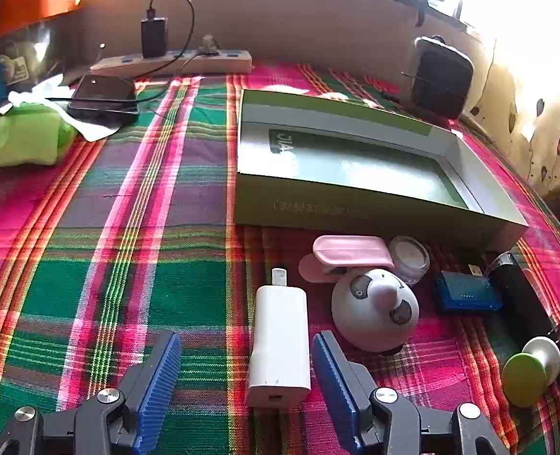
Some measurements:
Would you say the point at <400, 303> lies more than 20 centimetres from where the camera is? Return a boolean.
False
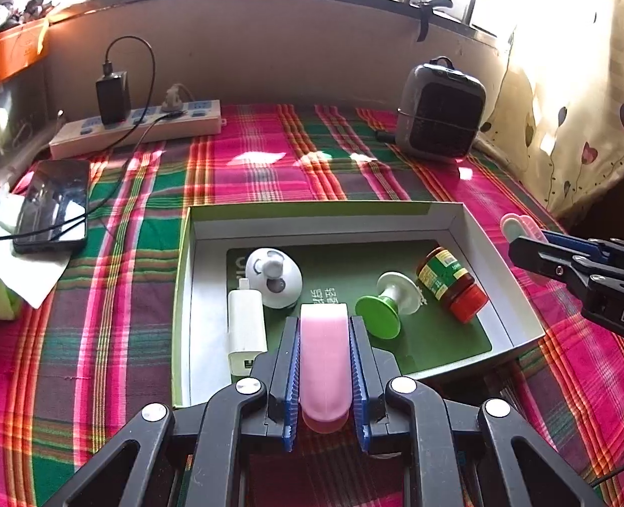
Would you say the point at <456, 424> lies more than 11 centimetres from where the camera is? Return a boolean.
False
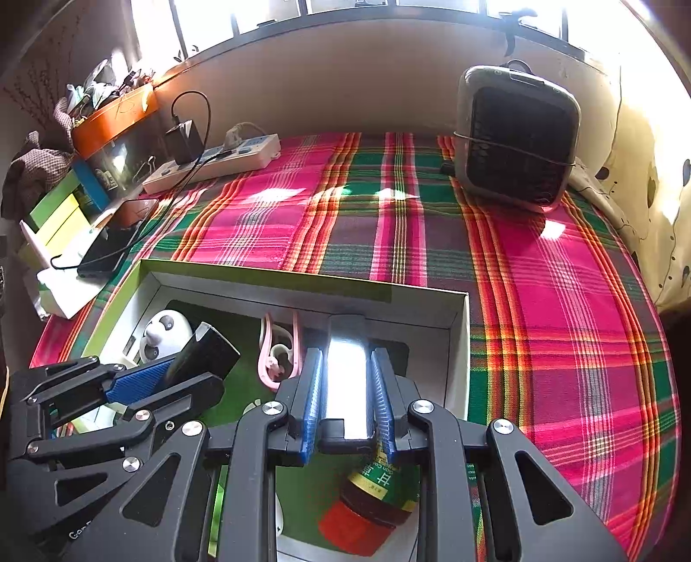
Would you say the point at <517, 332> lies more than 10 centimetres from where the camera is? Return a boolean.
True
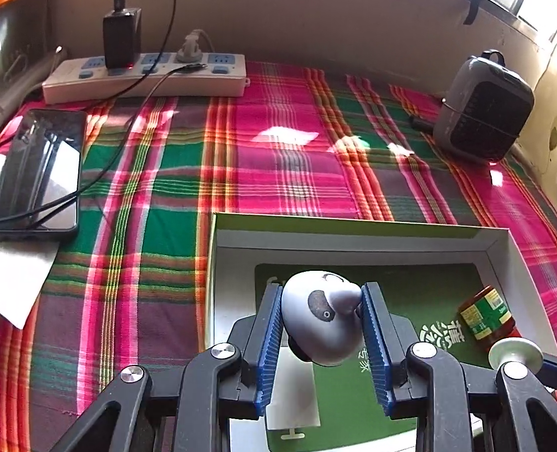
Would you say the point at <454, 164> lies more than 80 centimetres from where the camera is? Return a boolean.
False
